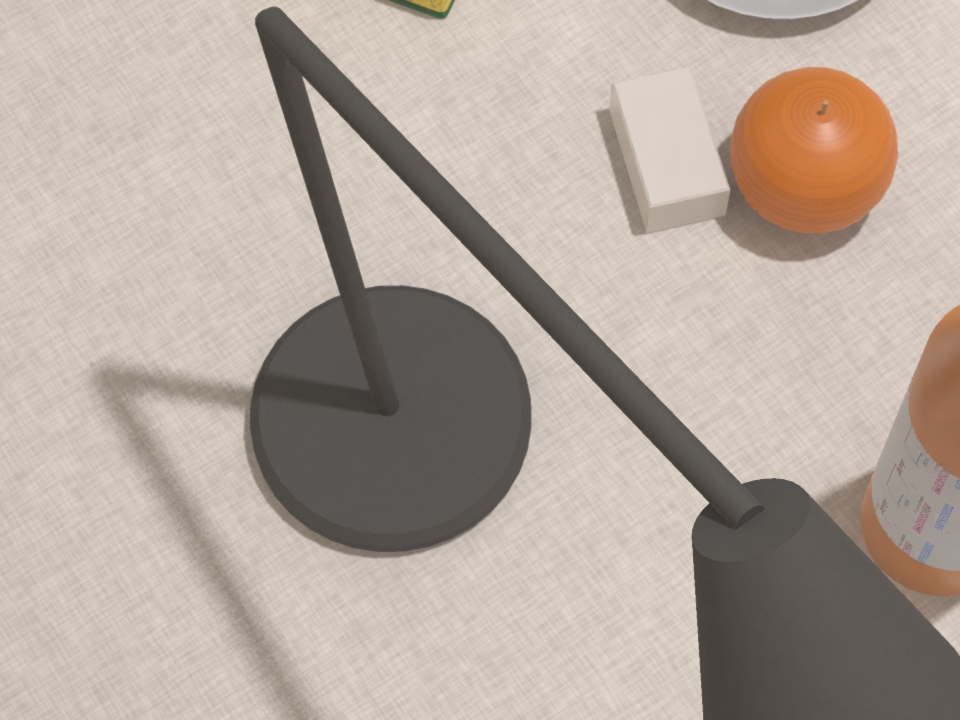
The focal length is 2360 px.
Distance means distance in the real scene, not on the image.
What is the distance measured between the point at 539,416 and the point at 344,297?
15.1 cm

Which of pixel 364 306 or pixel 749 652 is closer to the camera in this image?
pixel 749 652

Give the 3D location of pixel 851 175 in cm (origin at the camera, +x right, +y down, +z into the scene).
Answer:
(18.3, -9.1, 116.0)

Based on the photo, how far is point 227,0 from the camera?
4.199 feet

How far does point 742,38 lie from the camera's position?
1267 mm

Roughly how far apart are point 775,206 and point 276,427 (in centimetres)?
27.1

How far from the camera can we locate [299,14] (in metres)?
1.28

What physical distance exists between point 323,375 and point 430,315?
0.204 feet

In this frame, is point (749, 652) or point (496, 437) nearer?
point (749, 652)

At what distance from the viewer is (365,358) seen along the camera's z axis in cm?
111.9

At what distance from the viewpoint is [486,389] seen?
3.835 ft

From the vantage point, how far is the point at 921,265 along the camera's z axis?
3.980 feet

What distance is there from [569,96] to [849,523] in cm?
27.5

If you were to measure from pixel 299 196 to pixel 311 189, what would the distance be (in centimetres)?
22.7

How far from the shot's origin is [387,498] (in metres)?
1.15

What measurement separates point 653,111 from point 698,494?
20.1 centimetres

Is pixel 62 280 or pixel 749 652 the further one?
pixel 62 280

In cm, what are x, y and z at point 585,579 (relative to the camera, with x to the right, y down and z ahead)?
(5.1, 10.7, 114.8)

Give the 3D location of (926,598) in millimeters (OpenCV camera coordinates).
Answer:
(216, 115, 1143)

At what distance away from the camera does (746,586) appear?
74.6cm

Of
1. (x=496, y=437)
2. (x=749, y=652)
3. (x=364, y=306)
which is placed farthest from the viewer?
(x=496, y=437)

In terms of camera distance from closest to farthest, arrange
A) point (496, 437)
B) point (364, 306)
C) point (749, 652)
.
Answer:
point (749, 652) < point (364, 306) < point (496, 437)

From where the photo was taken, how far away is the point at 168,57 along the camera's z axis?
126.6 cm
